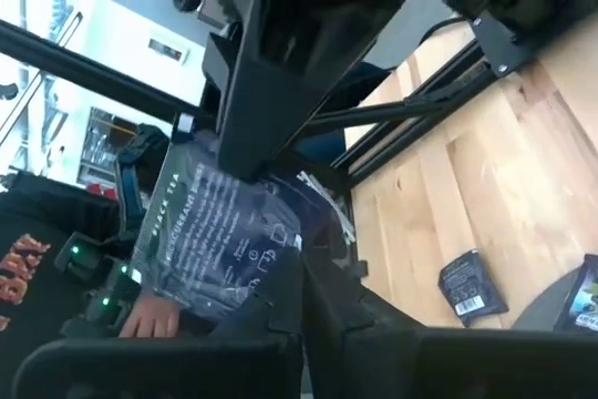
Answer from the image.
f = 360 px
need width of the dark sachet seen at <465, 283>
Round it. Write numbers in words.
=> five centimetres
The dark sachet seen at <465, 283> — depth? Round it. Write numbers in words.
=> forty centimetres
